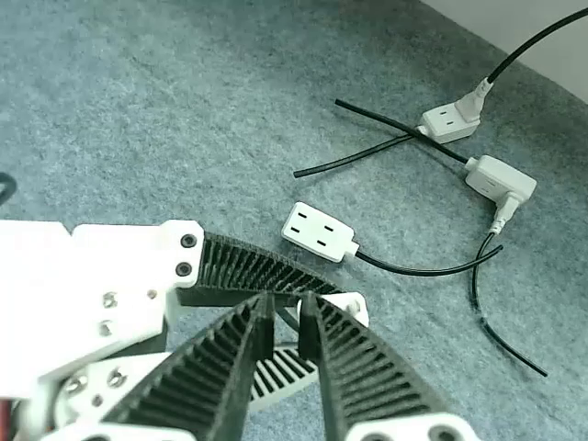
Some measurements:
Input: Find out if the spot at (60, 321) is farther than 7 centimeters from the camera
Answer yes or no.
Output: yes
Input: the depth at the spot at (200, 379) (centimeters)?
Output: 9 centimeters
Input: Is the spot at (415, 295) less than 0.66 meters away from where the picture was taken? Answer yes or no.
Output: yes
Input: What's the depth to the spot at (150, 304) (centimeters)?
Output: 12 centimeters
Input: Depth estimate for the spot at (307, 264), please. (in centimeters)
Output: 30 centimeters
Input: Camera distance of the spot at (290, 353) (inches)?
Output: 6 inches
